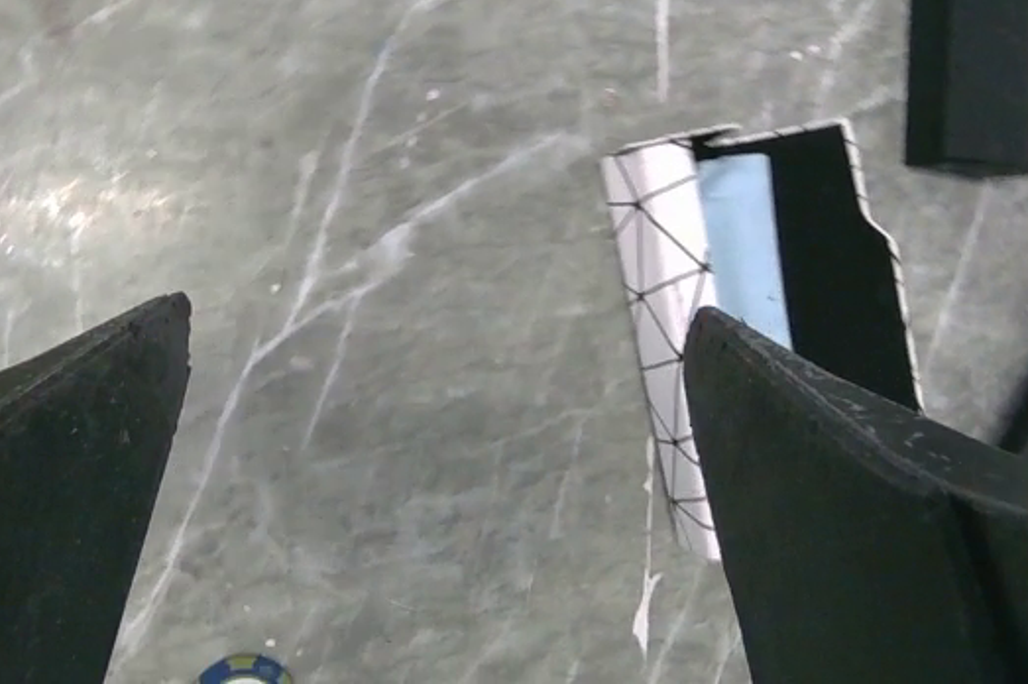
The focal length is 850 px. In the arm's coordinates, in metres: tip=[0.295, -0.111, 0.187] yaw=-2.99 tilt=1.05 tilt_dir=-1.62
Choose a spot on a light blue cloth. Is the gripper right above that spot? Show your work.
Light blue cloth: pixel (734, 177)
Where the gripper would land: (302, 323)
Gap right in the picture ≈ 0.173 m
Gap up in the picture ≈ 0.063 m
Picture right, in the arm's axes = (cos(yaw), sin(yaw)) = (cos(-2.99), sin(-2.99)) = (-0.989, -0.151)
Picture up, in the arm's axes = (-sin(yaw), cos(yaw)) = (0.151, -0.989)
Move = gap right × picture right + gap up × picture up = 0.173 × (-0.989, -0.151) + 0.063 × (0.151, -0.989) = (-0.162, -0.088) m
Target = tip + move = (0.295, -0.111) + (-0.162, -0.088) = (0.133, -0.199) m
Distance to move = √((-0.162)² + (-0.088)²) = 0.184 m
Lined up (within 0.02 m)? 0.184 ≥ 0.02, so no
